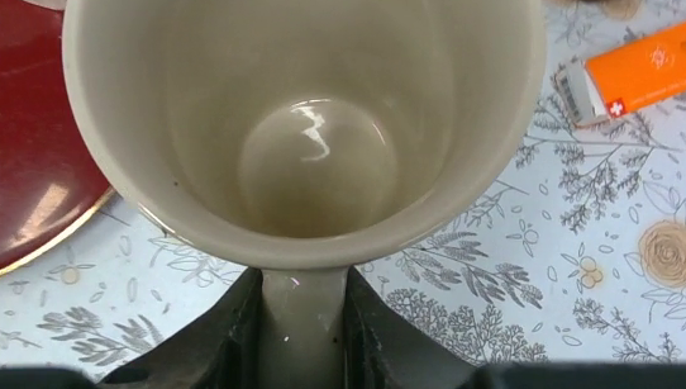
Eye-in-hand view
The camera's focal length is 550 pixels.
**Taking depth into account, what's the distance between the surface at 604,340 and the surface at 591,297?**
1.0 in

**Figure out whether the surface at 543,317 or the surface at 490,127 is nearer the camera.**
The surface at 490,127

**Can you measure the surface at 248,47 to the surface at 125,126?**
2.3 in

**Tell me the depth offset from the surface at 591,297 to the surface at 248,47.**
-6.7 in

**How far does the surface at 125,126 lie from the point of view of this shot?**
4.1 in

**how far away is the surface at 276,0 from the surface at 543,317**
9.7 in

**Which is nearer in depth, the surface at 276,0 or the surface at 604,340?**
The surface at 276,0

